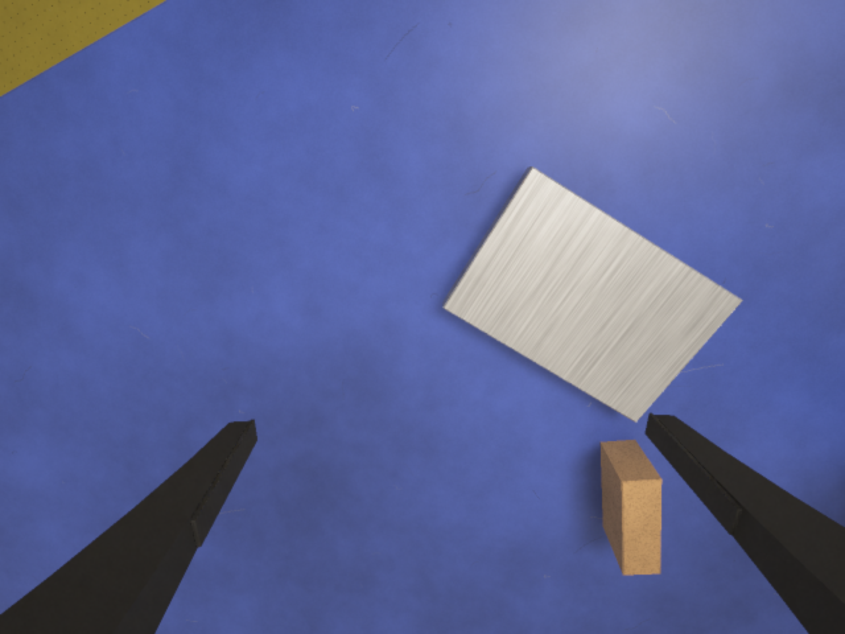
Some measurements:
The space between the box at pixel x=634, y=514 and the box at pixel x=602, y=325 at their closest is 2.3 cm.
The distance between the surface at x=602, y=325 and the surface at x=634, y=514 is 11.4 cm.
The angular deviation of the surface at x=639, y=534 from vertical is 90 deg.
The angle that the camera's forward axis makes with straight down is 18 deg.
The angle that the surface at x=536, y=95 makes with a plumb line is 90 deg.
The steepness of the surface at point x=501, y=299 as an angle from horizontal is 0 deg.
